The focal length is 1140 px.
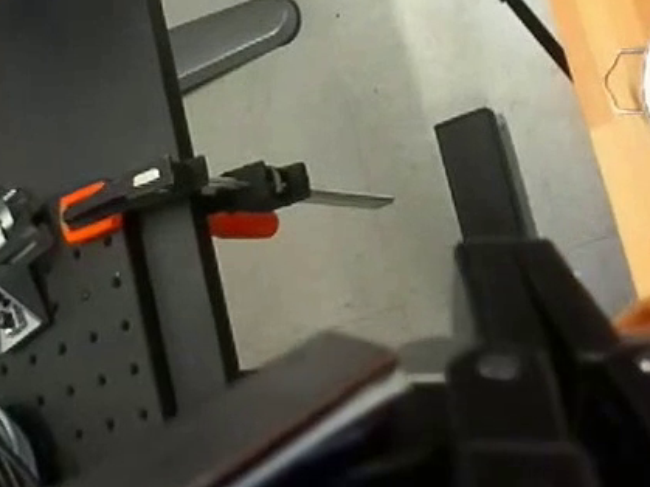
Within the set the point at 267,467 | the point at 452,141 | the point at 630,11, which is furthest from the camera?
the point at 452,141

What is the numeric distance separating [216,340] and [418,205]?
78.6cm

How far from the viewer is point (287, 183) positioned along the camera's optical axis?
2.224 ft

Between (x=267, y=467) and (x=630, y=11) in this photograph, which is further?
(x=630, y=11)

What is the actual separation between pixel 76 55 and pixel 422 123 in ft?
2.448

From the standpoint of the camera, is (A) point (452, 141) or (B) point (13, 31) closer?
(B) point (13, 31)

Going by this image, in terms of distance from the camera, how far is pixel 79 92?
69.1cm

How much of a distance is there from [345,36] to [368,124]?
0.124 meters

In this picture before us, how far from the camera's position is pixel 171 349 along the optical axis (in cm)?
64.1

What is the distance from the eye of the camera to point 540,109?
1305 mm

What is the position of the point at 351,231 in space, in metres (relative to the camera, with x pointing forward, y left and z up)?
(1.439, -0.033, 0.015)

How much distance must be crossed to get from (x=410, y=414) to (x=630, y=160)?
547 millimetres

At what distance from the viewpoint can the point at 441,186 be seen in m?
1.371

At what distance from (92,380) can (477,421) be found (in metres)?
0.565

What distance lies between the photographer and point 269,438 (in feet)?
0.368

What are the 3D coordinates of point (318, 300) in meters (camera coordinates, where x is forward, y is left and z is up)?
(1.461, 0.008, -0.072)

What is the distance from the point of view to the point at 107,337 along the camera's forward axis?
25.85 inches

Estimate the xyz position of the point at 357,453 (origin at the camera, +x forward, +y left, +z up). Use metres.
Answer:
(0.114, -0.003, -0.021)

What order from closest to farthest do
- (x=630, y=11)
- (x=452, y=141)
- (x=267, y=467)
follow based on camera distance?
(x=267, y=467), (x=630, y=11), (x=452, y=141)

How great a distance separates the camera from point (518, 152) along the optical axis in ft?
4.310

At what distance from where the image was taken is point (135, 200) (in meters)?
0.643

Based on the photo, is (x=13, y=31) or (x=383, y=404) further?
(x=13, y=31)

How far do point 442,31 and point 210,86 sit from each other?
14.46 inches
